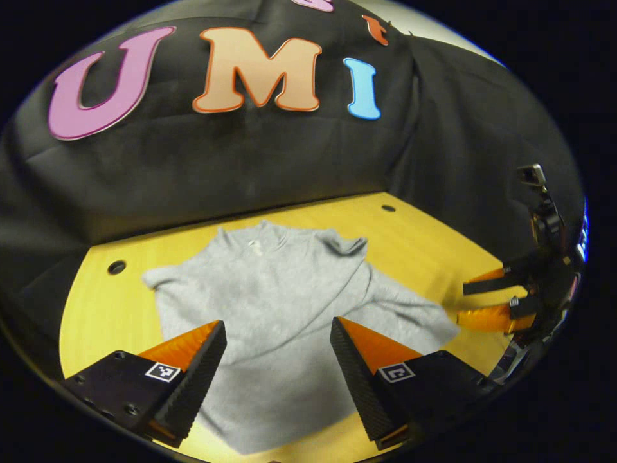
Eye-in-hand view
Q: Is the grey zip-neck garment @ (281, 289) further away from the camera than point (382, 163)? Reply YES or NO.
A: NO
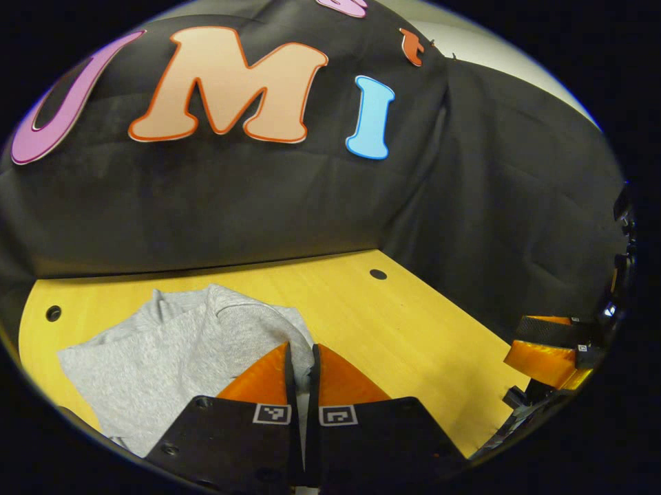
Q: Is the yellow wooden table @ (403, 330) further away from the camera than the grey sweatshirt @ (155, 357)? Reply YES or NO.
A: YES
